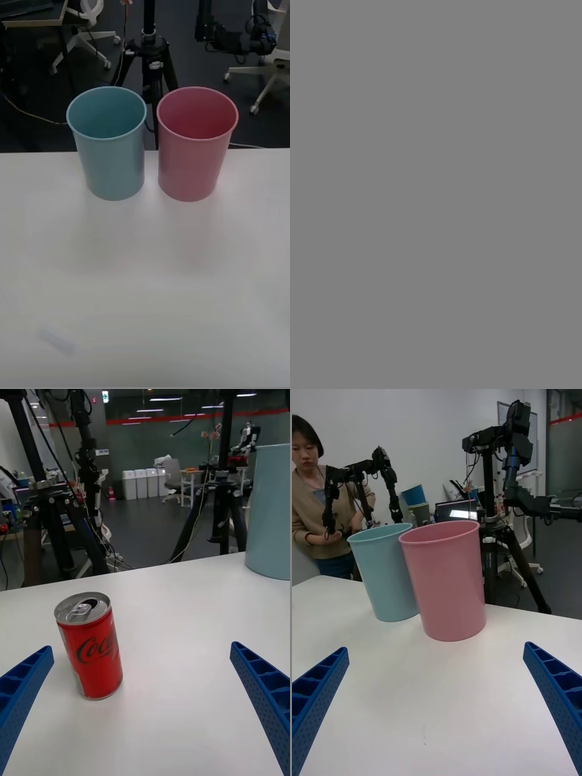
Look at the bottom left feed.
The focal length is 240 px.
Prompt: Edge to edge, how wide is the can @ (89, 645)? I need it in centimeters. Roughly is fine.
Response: 5 cm

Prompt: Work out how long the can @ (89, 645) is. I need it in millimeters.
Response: 110 mm

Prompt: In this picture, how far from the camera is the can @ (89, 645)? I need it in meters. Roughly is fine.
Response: 0.21 m

